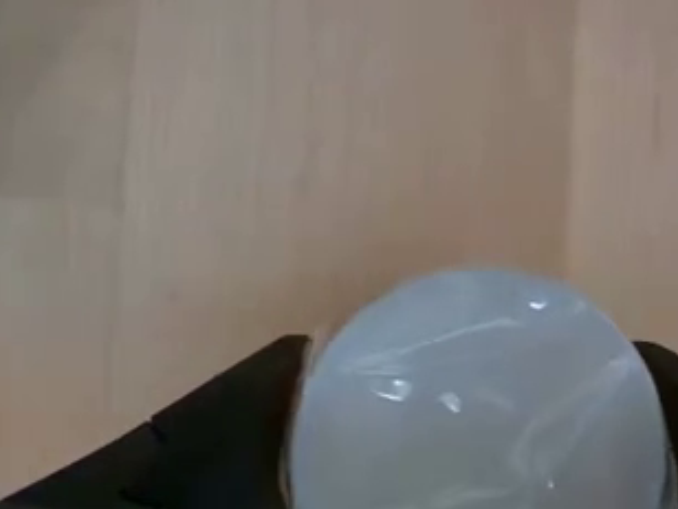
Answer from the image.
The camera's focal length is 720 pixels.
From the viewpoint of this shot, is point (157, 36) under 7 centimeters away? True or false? False
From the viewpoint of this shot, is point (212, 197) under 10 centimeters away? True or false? False
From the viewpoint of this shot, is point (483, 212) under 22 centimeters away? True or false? True
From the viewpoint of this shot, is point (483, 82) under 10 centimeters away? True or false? False
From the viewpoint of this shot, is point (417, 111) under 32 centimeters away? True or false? True
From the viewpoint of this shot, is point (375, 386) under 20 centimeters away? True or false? True
